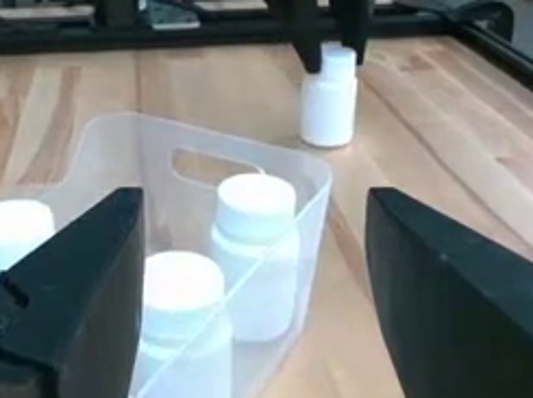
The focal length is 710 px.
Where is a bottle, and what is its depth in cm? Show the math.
Position in the image: (329, 88)
Edge pixels: (328, 44), (328, 146)
Size in pixels = 146 - 44 = 102 px
True size ≈ 7.6 cm
Distance = focal length × true size / size in pixels = 710 × 7.6 / 102 = 52.9 cm
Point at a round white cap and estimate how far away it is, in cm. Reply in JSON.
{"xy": [257, 199], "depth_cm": 31.6}
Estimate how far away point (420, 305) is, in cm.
8.6
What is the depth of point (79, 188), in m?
0.37
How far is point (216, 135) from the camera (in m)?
0.36
